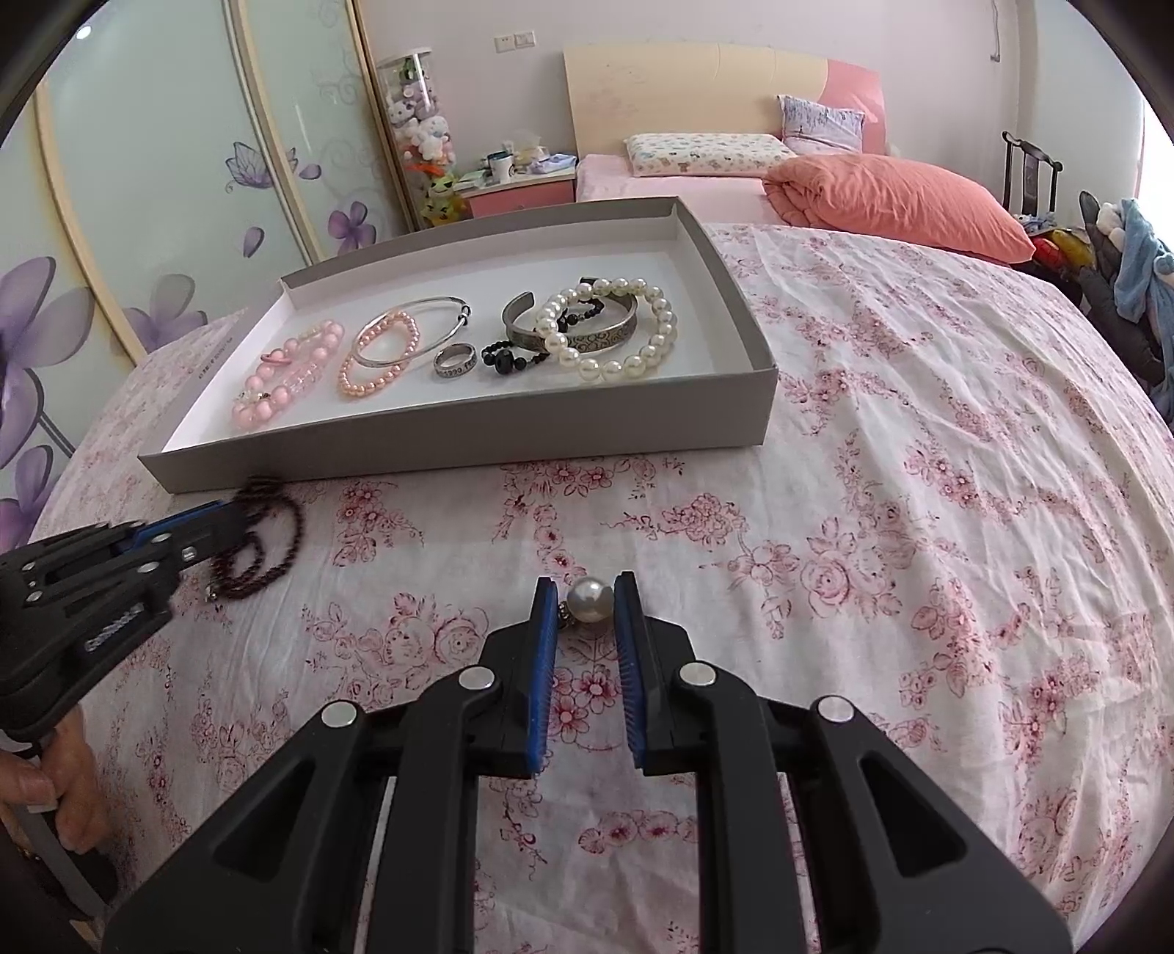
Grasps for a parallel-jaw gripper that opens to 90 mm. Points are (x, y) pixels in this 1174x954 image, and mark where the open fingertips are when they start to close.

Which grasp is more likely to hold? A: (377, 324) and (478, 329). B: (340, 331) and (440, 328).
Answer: A

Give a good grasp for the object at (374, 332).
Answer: [[338, 367], [478, 332]]

